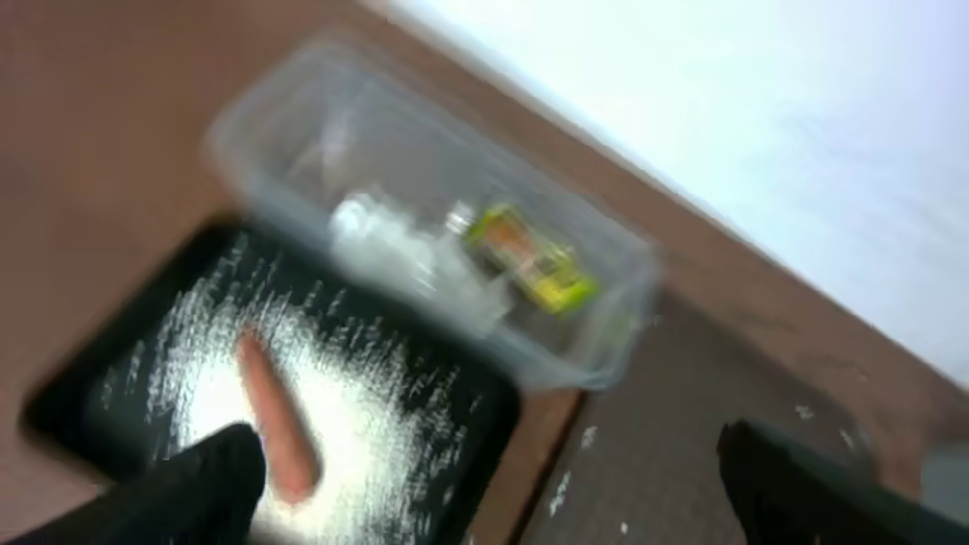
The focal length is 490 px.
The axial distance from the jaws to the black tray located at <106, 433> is 17 centimeters.
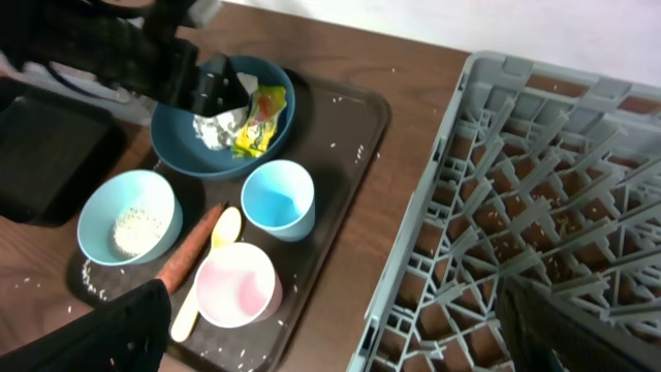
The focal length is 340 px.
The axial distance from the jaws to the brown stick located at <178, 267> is 24 centimeters.
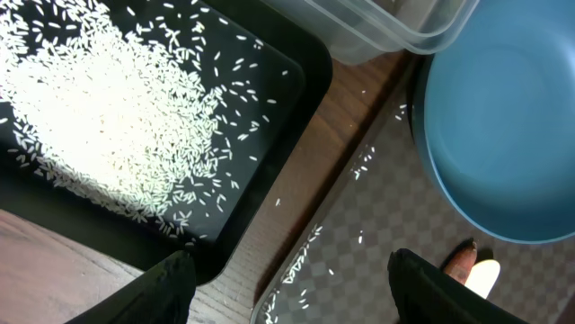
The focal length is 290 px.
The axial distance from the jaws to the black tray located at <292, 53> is 16 centimeters.
